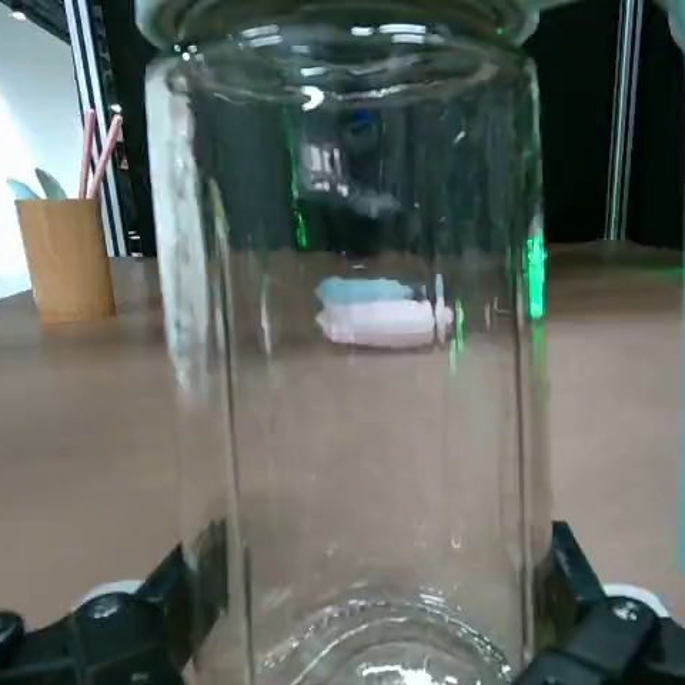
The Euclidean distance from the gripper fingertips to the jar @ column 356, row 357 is 0.072 meters.
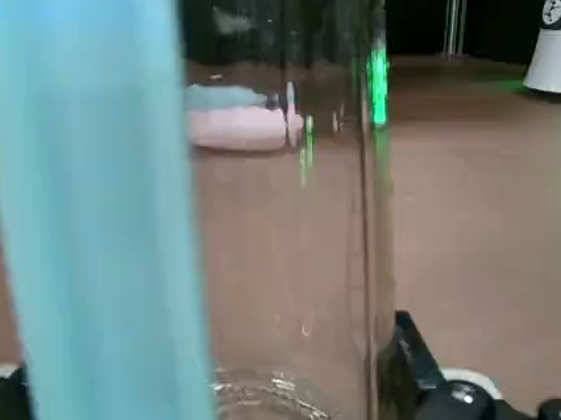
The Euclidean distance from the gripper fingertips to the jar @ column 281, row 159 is 0.069 meters.
